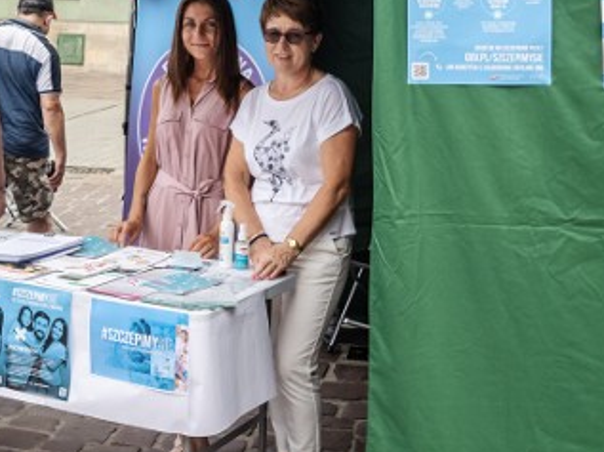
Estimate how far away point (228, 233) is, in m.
3.793
